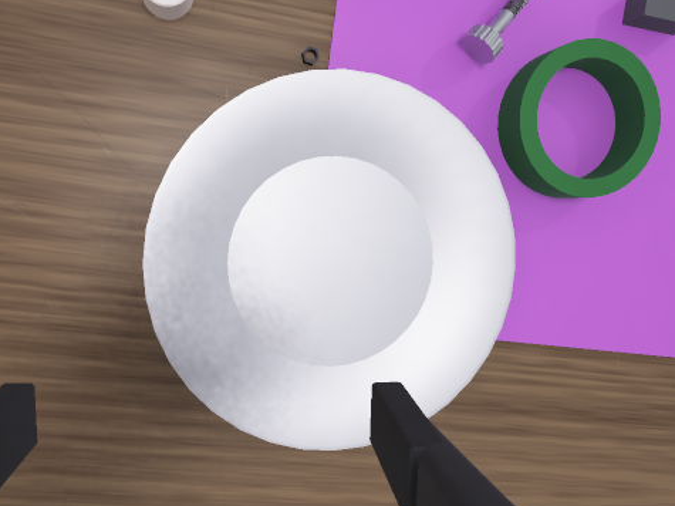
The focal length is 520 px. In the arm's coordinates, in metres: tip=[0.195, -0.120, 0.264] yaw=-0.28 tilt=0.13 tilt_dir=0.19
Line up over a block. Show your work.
Block: at (662, 10)
Where the gripper would land: (198, 293)
Error right in the picture ~ 0.299 m
Error up in the picture ~ 0.183 m
Picture right, in the arm's axes = (cos(yaw), sin(yaw)) = (cos(-0.28), sin(-0.28)) = (0.961, -0.276)
Picture up, in the arm's axes = (-sin(yaw), cos(yaw)) = (0.276, 0.961)
Move = error right * picture right + error up * picture up = 0.299 * (0.961, -0.276) + 0.183 * (0.276, 0.961) = (0.338, 0.093) m
Target = tip + move = (0.195, -0.120) + (0.338, 0.093) = (0.533, -0.027) m
Distance to move = sqrt(0.338**2 + 0.093**2) = 0.351 m
Lined up already (within 0.02 m)? 0.351 >= 0.02, so no
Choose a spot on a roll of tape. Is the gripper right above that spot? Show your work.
Roll of tape: at (627, 107)
Where the gripper would land: (198, 293)
Error right in the picture ~ 0.283 m
Error up in the picture ~ 0.122 m
Picture right, in the arm's axes = (cos(yaw), sin(yaw)) = (cos(-0.28), sin(-0.28)) = (0.961, -0.276)
Picture up, in the arm's axes = (-sin(yaw), cos(yaw)) = (0.276, 0.961)
Move = error right * picture right + error up * picture up = 0.283 * (0.961, -0.276) + 0.122 * (0.276, 0.961) = (0.306, 0.039) m
Target = tip + move = (0.195, -0.120) + (0.306, 0.039) = (0.501, -0.081) m
Distance to move = sqrt(0.306**2 + 0.039**2) = 0.308 m
Lined up (within 0.02 m)? 0.308 >= 0.02, so no
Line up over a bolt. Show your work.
Bolt: at (488, 37)
Where the gripper would land: (198, 293)
Error right in the picture ~ 0.174 m
Error up in the picture ~ 0.157 m
Picture right, in the arm's axes = (cos(yaw), sin(yaw)) = (cos(-0.28), sin(-0.28)) = (0.961, -0.276)
Picture up, in the arm's axes = (-sin(yaw), cos(yaw)) = (0.276, 0.961)
Move = error right * picture right + error up * picture up = 0.174 * (0.961, -0.276) + 0.157 * (0.276, 0.961) = (0.211, 0.103) m
Target = tip + move = (0.195, -0.120) + (0.211, 0.103) = (0.406, -0.017) m
Distance to move = sqrt(0.211**2 + 0.103**2) = 0.235 m
Lined up already (within 0.02 m)? 0.235 >= 0.02, so no
